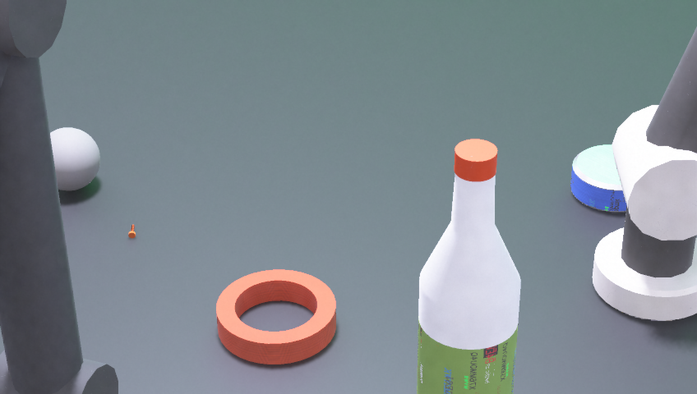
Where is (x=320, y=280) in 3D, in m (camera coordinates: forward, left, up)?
(1.345, 0.027, -0.078)

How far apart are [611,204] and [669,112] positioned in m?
0.232

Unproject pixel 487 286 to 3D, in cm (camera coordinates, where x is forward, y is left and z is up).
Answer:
(104.2, -10.1, -6.5)

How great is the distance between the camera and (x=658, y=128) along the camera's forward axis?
1261 mm

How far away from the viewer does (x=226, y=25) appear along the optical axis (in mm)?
1834

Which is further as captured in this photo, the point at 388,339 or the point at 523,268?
the point at 523,268

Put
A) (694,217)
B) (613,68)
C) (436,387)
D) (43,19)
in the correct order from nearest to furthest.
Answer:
(43,19), (436,387), (694,217), (613,68)

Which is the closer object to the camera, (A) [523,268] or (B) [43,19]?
(B) [43,19]

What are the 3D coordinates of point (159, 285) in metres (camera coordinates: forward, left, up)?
(1.381, 0.182, -0.085)

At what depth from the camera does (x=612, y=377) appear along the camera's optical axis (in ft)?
4.144

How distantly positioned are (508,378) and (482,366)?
37mm

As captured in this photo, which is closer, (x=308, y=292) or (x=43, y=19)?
(x=43, y=19)

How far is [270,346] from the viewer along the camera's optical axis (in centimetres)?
127.1

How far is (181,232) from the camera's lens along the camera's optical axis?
1453 millimetres

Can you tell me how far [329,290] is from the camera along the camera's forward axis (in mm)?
1332

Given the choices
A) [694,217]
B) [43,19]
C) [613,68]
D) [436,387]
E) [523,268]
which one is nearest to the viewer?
[43,19]

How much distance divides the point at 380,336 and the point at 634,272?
24.5cm

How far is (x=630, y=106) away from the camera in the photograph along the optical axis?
165.5 cm

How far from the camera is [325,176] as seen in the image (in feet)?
5.047

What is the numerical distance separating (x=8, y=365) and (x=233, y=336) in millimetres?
289

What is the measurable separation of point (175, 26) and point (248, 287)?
0.596 m

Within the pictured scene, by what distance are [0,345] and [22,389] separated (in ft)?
0.967

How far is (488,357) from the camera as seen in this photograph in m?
1.071
